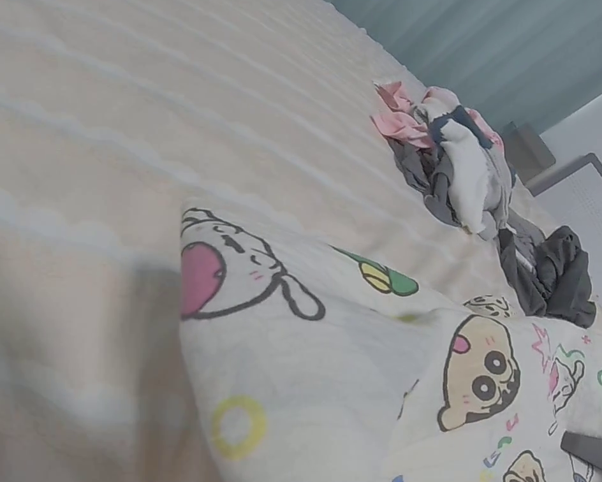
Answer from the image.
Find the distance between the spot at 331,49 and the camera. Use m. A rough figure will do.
about 0.64 m

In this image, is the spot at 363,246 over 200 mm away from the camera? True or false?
true

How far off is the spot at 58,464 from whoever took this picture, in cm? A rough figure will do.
about 9 cm

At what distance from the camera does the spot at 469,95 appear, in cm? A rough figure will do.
about 155 cm

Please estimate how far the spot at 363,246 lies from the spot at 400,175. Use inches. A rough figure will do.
about 8 in

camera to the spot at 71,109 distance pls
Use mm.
about 193 mm

